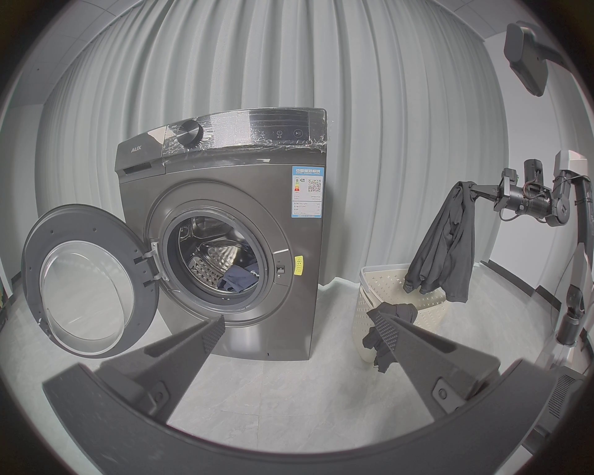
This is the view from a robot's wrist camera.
Q1. Would the spot at (x=329, y=259) be farther from the viewpoint than the spot at (x=298, y=371)?
A1. Yes.

Q2. Is the spot at (x=312, y=247) in front of the spot at (x=411, y=195), as seen from the camera?
A2. Yes.

Q3. Tell me the distance from the camera to the spot at (x=418, y=143). Measure in cm.
A3. Approx. 78.2 centimetres.

